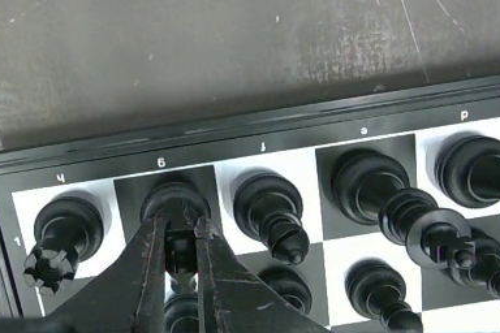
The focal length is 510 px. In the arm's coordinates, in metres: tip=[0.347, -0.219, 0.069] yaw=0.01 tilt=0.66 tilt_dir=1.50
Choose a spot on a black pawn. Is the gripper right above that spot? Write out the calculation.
Black pawn: at (375, 286)
Going straight down, the gripper lands at: (178, 209)
Gap right in the picture ≈ 0.071 m
Gap up in the picture ≈ -0.031 m
Picture right, in the arm's axes = (cos(yaw), sin(yaw)) = (cos(0.01), sin(0.01)) = (1.000, 0.010)
Picture up, in the arm's axes = (-sin(yaw), cos(yaw)) = (-0.010, 1.000)
Move = gap right × picture right + gap up × picture up = 0.071 × (1.000, 0.010) + (-0.031) × (-0.010, 1.000) = (0.071, -0.030) m
Goal = tip + move = (0.347, -0.219) + (0.071, -0.030) = (0.418, -0.249) m
Length of the move = √(0.071² + (-0.030)²) = 0.077 m
Lined up (within 0.02 m)? 0.077 ≥ 0.02, so no
